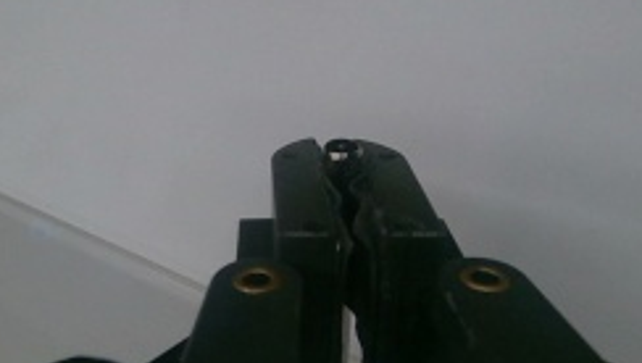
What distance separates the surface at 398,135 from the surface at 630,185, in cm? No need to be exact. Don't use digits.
six centimetres

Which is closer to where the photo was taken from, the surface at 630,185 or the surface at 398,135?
the surface at 630,185

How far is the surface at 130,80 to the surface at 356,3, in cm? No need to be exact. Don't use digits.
nine centimetres

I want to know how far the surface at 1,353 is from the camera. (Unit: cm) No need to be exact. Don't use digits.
sixteen centimetres

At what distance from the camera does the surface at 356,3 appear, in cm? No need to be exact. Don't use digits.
twenty centimetres

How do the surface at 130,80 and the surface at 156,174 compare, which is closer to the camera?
the surface at 156,174

